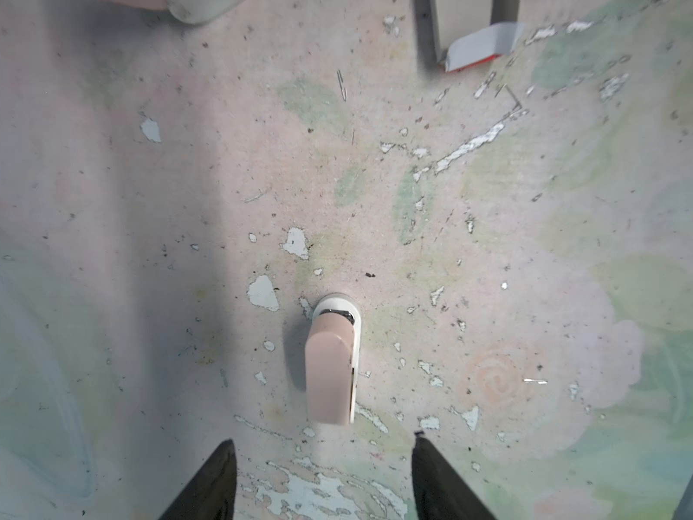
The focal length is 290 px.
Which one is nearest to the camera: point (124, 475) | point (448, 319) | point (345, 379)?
point (345, 379)

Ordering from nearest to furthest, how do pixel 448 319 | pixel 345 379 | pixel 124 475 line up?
pixel 345 379, pixel 448 319, pixel 124 475

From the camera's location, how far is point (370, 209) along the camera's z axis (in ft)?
0.504

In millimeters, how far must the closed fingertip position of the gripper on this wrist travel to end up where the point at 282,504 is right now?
164

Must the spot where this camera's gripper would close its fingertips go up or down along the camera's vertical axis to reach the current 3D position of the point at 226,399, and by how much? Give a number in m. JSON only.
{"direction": "down", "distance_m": 0.030}

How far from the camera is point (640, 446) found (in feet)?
0.568

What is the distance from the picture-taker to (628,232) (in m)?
0.149

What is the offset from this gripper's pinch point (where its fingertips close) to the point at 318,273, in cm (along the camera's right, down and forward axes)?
(-0.8, -5.0, 7.3)

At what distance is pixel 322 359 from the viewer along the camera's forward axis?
0.130 meters

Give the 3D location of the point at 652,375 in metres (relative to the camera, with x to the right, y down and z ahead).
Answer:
(0.160, 0.057, 0.164)

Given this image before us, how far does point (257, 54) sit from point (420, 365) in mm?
173

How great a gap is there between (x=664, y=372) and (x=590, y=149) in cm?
11.7

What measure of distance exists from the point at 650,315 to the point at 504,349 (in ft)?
0.223

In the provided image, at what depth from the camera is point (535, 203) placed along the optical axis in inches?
5.86

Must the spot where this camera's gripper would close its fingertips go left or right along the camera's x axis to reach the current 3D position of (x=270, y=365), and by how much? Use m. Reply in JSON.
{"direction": "left", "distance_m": 0.040}

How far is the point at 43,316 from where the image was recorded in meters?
0.181

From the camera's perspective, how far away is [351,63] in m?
0.140

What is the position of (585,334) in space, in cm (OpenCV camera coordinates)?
(12.4, 3.7, 16.1)

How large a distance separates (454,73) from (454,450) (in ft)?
0.638

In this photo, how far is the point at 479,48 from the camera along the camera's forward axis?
0.124 metres

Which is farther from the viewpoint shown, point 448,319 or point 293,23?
point 448,319

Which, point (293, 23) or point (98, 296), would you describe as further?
point (98, 296)

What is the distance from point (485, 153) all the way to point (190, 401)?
0.736 feet

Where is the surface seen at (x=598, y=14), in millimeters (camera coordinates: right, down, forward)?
(99, -90, 133)

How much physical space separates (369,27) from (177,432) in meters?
0.256

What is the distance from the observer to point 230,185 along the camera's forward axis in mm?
155

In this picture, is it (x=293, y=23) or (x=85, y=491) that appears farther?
(x=85, y=491)
